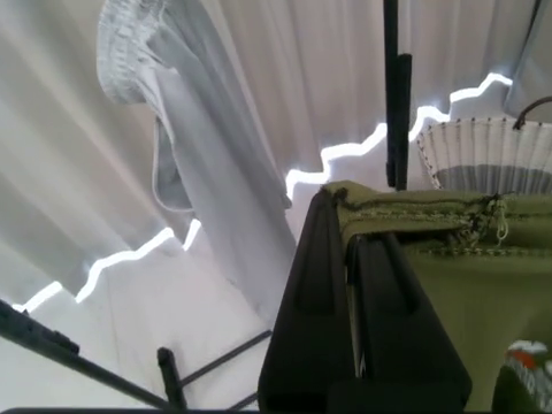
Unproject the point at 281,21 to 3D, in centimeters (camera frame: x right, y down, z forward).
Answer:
(1.8, -54.7, 110.3)

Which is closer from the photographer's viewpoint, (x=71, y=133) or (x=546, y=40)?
(x=71, y=133)

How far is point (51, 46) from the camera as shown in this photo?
3.087ft

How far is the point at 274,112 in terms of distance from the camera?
1283 mm

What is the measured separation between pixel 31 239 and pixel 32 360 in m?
0.39

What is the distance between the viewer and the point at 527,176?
88.8cm

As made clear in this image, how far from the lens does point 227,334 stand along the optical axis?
115.5 centimetres

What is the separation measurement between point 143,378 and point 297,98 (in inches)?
39.43

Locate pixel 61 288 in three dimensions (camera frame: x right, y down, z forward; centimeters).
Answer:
(-75.5, 28.8, 138.8)

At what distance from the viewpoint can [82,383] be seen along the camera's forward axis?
3.826 feet

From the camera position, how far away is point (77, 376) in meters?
1.18

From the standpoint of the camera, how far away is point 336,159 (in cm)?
154.0

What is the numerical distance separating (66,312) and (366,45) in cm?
139.5

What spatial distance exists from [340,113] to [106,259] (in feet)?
3.41

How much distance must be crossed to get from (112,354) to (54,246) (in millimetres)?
409

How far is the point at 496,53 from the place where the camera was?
1.54 m

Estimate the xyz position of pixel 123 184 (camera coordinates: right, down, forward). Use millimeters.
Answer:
(-496, -73, 1277)

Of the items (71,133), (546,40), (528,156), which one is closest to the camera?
(528,156)

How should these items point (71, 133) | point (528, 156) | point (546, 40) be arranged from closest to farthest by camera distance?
point (528, 156) < point (71, 133) < point (546, 40)

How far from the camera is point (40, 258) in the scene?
1.30 meters

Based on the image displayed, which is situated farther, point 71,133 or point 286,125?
point 286,125

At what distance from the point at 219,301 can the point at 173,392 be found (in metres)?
0.29

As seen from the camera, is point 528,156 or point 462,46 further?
point 462,46
